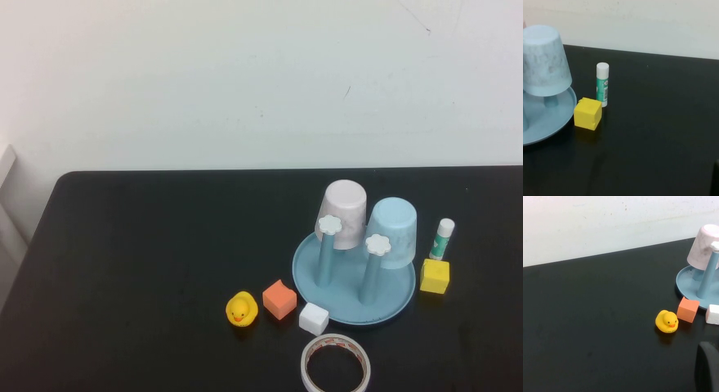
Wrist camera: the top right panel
I'd like the distance from the camera to the yellow cube @ (588,114). Answer in millimeters. Roughly is fine.
345 mm.
Estimate how far from the lens the point at (593,26) is. Answer in millimeters. Roughly is fine.
510 mm.
The point at (532,55) and the point at (627,88): which one is nearer to the camera?
The point at (532,55).
Find the depth of the point at (616,44). Answer in millimeters. Roughly is fine.
529 mm.
